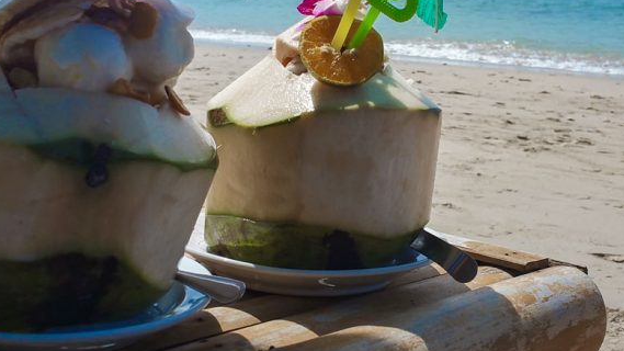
the blue-rimmed plate @ x=50, y=336 camera depth: 73 cm
the green coconut @ x=42, y=201 depth (from camera): 71 cm
the orange slice garnish @ x=336, y=58 depth estimate: 87 cm
line length the green coconut @ x=42, y=201 to the coconut drink @ x=329, y=126: 20 cm
measured depth of the coconut drink @ x=329, y=126: 85 cm
3D distance between the orange slice garnish @ x=336, y=58 and the blue-rimmed plate @ x=50, y=336: 24 cm
the point at x=371, y=162 depth value: 86 cm
